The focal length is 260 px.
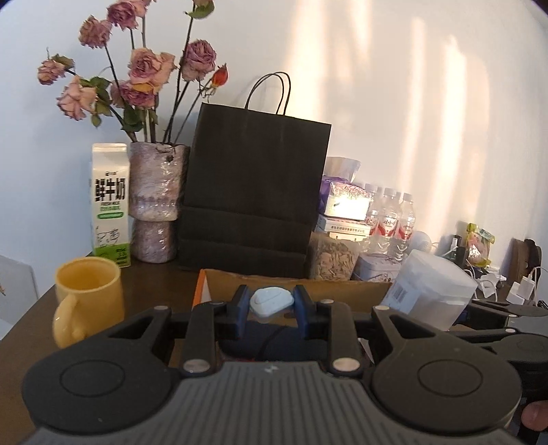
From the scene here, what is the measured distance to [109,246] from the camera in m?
0.41

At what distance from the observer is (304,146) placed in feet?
1.53

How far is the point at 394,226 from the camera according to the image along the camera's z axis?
62.2 centimetres

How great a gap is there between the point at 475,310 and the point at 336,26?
0.68m

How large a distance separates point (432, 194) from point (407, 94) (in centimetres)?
30.9

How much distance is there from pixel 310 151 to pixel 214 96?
25.9 centimetres

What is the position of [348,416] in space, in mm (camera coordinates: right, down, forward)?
(16, 39, 40)

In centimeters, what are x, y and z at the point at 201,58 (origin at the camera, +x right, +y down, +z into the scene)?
(-11.1, -27.0, 32.9)

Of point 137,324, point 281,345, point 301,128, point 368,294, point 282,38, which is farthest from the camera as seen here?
point 282,38

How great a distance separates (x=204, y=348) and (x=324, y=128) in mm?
465

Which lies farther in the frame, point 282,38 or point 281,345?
point 282,38

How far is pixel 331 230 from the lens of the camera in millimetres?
475

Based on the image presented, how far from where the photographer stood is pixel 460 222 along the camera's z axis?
72.4 centimetres

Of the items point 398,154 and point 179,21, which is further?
point 398,154

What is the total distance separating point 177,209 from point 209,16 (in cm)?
48.1

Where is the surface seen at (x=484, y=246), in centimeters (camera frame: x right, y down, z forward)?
(81.1, 6.9, 72.8)

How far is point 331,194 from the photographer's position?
1.558ft

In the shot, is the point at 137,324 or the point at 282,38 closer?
the point at 137,324

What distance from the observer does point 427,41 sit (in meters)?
0.53

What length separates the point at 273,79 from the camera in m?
0.52

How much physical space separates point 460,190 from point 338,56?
0.59 m

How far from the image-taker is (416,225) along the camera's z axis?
692 millimetres

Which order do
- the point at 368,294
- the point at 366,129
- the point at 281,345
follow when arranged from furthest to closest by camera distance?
1. the point at 366,129
2. the point at 368,294
3. the point at 281,345
